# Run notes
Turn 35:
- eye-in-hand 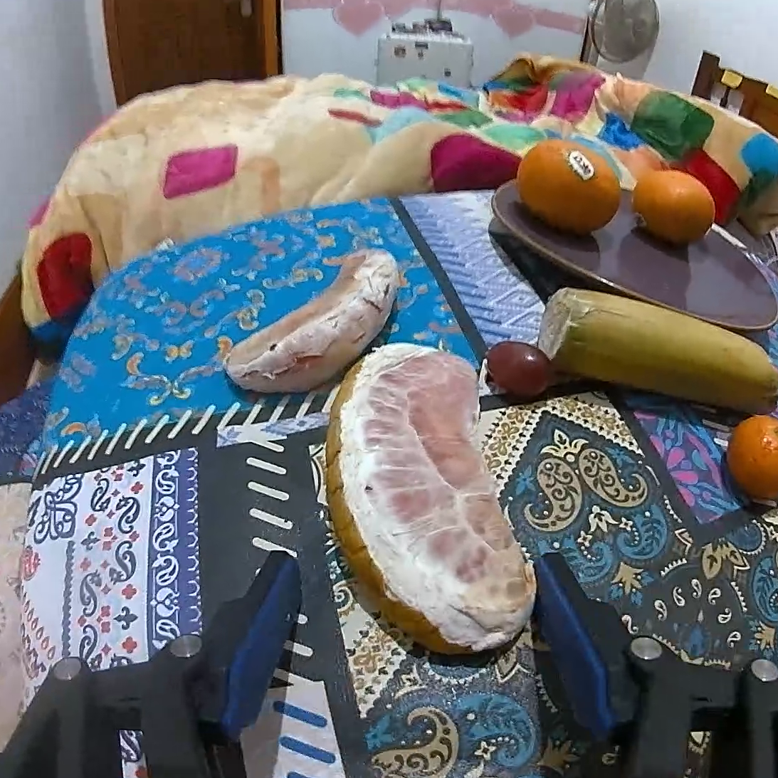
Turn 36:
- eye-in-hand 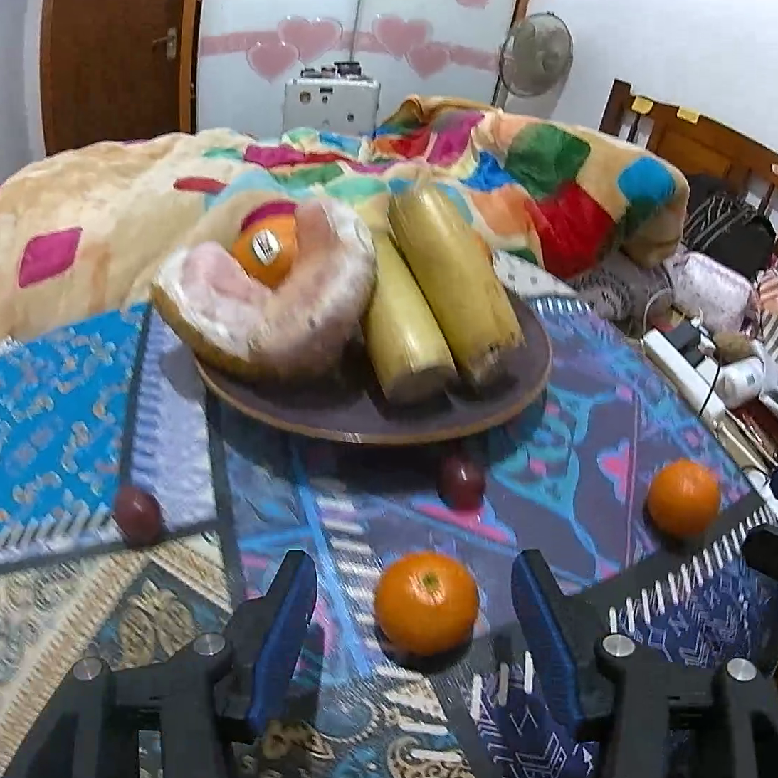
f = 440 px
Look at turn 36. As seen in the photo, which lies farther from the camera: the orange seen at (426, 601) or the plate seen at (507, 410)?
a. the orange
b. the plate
b.
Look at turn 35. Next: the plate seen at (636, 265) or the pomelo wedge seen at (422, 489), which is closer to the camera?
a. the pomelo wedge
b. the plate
a.
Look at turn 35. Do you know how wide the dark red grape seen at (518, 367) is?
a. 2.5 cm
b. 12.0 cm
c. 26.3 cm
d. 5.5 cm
a.
